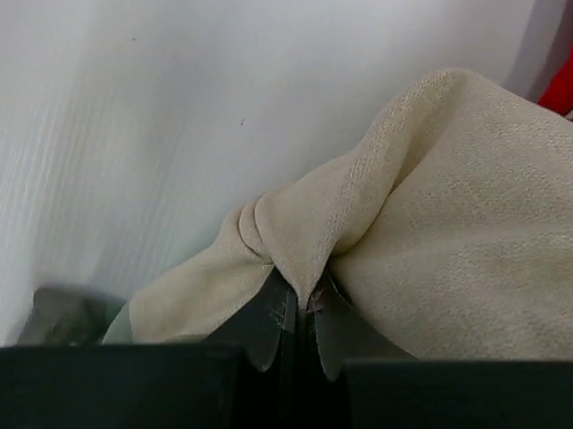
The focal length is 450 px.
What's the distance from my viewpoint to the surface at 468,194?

13.0 cm.

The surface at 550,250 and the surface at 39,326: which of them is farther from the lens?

The surface at 39,326.

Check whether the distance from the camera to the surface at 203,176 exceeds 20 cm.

Yes.

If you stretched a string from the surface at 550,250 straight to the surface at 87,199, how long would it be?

26.4 cm.

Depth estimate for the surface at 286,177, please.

31.8 cm.

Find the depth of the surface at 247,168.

31.0 cm.

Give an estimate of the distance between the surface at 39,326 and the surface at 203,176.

14.1 cm.

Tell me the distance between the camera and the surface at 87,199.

29.1 cm.

